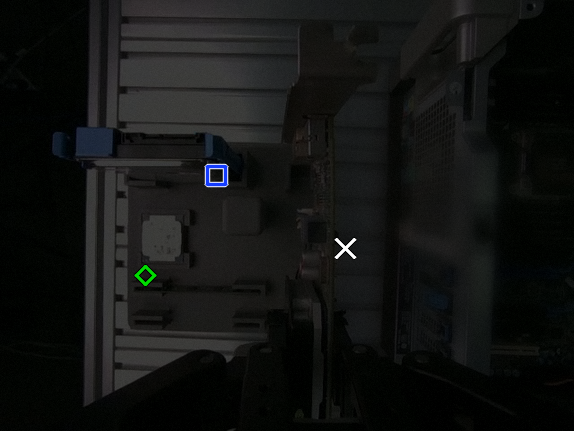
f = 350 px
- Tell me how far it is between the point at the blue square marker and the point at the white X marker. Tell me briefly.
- Roughly 0.172 metres.
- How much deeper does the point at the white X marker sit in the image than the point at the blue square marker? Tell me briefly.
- It's 0.090 metres farther away.
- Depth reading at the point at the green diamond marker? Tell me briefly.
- Approximately 0.396 metres.
